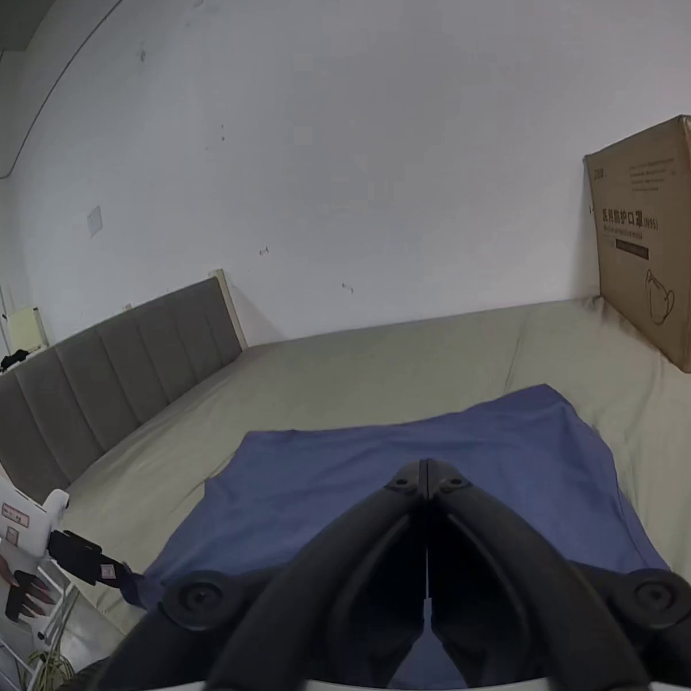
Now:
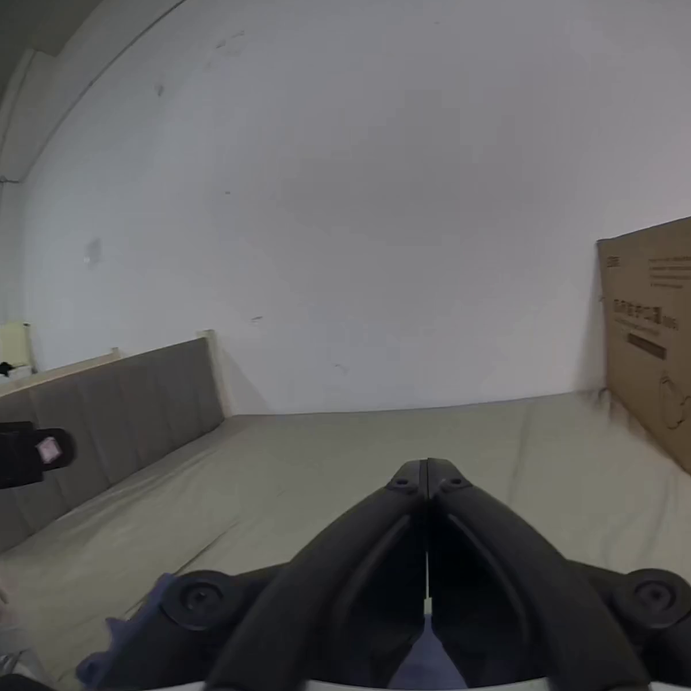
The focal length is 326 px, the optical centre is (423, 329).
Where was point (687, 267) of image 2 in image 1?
[661, 169]
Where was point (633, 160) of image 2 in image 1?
[618, 80]
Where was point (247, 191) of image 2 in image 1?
[243, 135]
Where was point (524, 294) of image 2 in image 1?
[516, 207]
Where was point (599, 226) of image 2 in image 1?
[586, 141]
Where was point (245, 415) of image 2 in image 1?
[261, 345]
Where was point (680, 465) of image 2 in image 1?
[668, 357]
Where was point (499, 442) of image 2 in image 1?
[498, 340]
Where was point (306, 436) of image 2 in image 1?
[319, 353]
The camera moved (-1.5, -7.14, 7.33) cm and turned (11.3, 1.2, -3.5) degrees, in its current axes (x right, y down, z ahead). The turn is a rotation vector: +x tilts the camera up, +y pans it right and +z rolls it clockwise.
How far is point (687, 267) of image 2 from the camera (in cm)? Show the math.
Same point in image 1: (661, 169)
Lens distortion: too large to triangulate
Estimated depth ≈ 48.0 cm
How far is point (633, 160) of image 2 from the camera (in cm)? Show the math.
Same point in image 1: (618, 80)
Lens distortion: too large to triangulate
Estimated depth ≈ 88.0 cm
